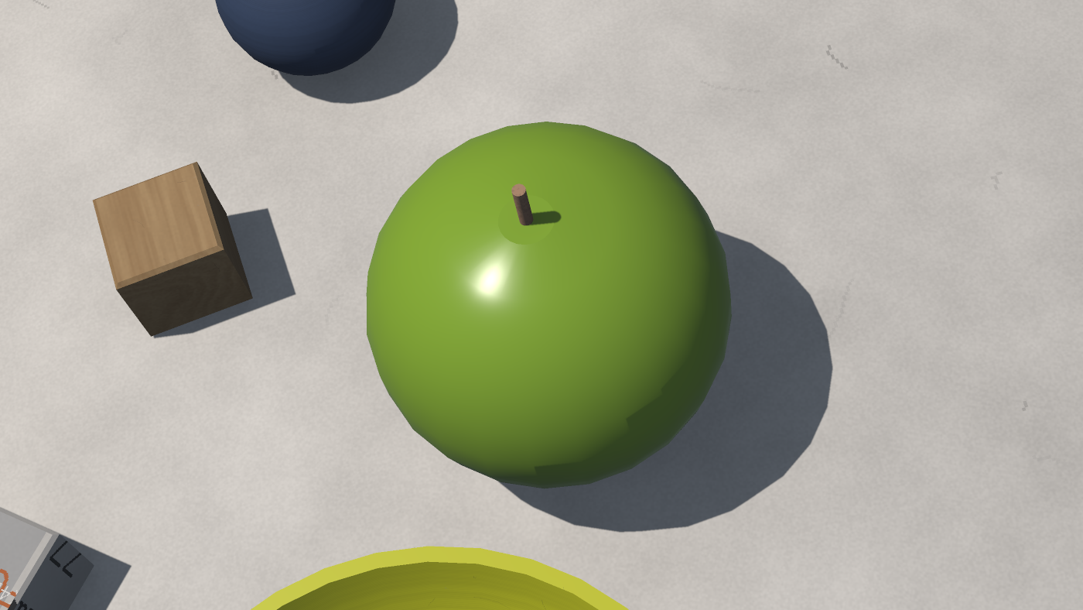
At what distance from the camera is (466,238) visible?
0.981 ft

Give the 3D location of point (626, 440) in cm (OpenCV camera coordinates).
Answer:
(1.6, 2.5, 30.5)

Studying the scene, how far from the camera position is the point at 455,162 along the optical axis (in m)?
0.312

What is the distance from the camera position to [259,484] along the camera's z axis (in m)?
0.353

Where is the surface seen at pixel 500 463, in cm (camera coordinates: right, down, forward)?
(-0.8, 2.9, 30.9)

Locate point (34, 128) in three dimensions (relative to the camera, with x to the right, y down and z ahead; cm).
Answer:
(-12.3, -4.3, 40.4)

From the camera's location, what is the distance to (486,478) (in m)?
0.347

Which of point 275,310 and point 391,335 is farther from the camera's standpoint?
point 275,310

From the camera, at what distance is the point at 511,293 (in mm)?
293

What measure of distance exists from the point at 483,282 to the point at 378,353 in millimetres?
31

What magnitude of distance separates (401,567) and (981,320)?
0.134 m

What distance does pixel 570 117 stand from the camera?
0.386 meters

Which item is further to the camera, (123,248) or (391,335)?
(123,248)

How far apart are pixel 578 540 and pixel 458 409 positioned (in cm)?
5.2

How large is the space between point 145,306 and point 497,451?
9.9cm

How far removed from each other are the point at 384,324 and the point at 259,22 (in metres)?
0.097

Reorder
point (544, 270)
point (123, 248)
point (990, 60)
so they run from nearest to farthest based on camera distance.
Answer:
point (544, 270), point (123, 248), point (990, 60)

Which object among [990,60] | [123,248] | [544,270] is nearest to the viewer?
[544,270]

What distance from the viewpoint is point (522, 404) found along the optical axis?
296mm

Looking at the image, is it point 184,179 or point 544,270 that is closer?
point 544,270

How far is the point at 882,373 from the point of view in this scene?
34.7cm

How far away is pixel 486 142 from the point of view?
12.38 inches
